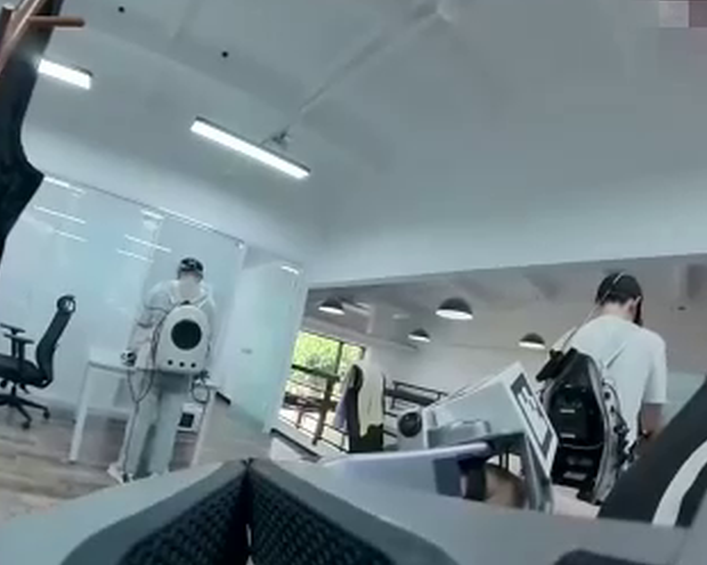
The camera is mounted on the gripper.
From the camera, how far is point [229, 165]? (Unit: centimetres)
Roughly 410.7 centimetres
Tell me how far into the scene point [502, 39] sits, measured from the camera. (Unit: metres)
Roughly 2.574 metres
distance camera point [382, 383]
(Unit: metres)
Roughly 2.300 metres
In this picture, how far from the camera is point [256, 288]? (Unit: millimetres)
Roughly 4544 millimetres
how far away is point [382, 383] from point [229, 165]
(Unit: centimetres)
Roughly 333.8 centimetres
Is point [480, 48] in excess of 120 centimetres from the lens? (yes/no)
Yes
